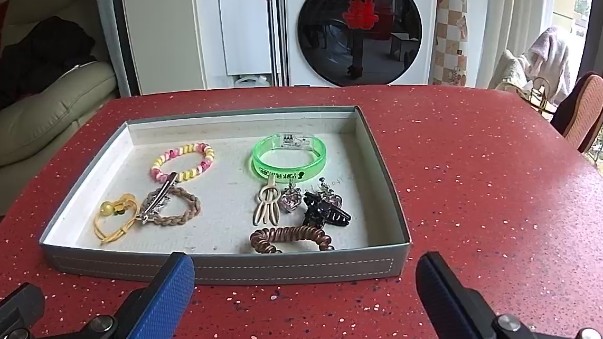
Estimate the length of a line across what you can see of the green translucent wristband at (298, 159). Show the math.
True size ≈ 7.7 cm
Edges: (252, 153), (325, 163)
Apparent size = √((325 - 252)² + (163 - 153)²) = 74 px
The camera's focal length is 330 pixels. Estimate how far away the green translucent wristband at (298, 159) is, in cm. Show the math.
Depth = focal length · true size / apparent size = 330 · 7.7 / 74 = 34.3 cm
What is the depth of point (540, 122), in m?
0.414
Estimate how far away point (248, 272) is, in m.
0.209
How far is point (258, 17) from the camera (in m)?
1.194
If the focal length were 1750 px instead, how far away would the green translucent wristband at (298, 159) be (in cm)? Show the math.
Depth = focal length · true size / apparent size = 1750 · 7.7 / 74 = 182.1 cm
